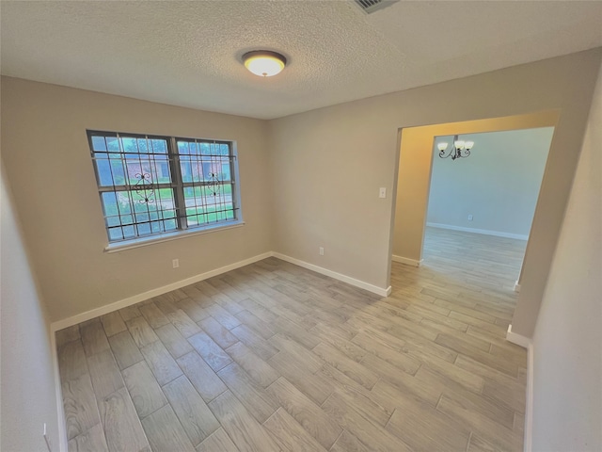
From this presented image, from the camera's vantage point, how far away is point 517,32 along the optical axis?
4.43ft

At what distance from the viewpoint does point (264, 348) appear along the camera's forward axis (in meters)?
2.11

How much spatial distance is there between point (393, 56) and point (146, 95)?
240cm

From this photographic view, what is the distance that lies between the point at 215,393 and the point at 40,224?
218cm

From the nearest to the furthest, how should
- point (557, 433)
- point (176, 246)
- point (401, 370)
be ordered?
point (557, 433)
point (401, 370)
point (176, 246)

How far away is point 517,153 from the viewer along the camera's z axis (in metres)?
5.15

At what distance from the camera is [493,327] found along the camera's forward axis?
93.0 inches

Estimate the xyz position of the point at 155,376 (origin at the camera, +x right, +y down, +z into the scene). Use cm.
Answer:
(-113, 117, 183)

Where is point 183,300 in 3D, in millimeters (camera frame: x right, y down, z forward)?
(-1420, 907, 2857)

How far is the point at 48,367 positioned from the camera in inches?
60.1

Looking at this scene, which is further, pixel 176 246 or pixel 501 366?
pixel 176 246

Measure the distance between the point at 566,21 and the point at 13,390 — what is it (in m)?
2.93

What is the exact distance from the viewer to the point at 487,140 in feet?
17.9

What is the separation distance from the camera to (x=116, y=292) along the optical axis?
8.73 feet

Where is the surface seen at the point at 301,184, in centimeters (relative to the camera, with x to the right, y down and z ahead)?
(1, -64, 359)

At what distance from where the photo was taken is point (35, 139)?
6.73ft

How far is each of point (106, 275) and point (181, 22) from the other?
8.41 feet

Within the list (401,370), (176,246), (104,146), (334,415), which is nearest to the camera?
(334,415)

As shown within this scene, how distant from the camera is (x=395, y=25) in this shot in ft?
4.27

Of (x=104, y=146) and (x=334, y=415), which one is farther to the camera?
(x=104, y=146)

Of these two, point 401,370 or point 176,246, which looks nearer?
point 401,370

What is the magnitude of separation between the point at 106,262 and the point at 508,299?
4.65 meters

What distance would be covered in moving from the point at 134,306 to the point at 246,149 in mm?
2551
